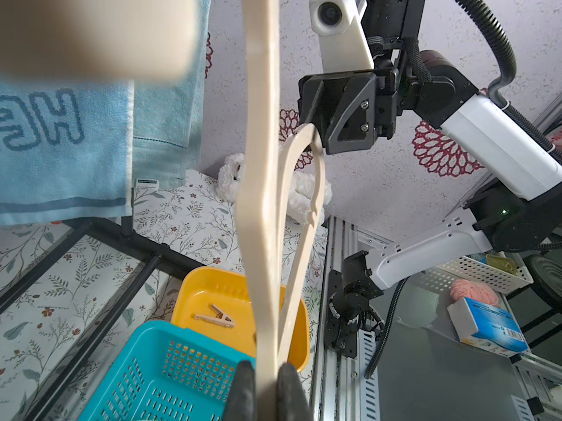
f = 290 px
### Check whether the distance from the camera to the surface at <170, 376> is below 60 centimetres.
Yes

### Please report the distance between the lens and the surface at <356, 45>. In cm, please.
About 25.7 centimetres

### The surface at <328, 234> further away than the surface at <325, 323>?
Yes

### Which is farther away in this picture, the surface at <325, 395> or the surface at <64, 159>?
The surface at <325, 395>

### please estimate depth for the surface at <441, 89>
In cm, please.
About 30.6 centimetres

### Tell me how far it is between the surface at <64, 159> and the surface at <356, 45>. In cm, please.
About 29.1 centimetres

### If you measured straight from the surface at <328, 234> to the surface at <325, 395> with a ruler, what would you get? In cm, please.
About 39.7 centimetres

